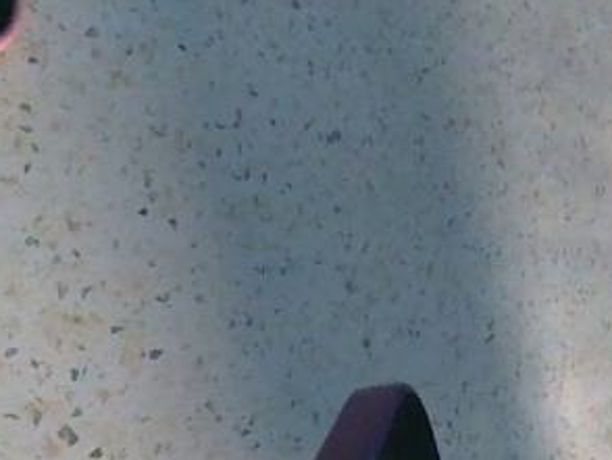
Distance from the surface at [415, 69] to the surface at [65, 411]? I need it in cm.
17.3
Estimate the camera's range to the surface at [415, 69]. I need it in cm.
28.2
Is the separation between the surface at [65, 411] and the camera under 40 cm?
yes
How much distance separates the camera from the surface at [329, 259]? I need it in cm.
23.4
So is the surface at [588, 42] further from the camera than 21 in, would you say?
no
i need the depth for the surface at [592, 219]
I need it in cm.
38.1
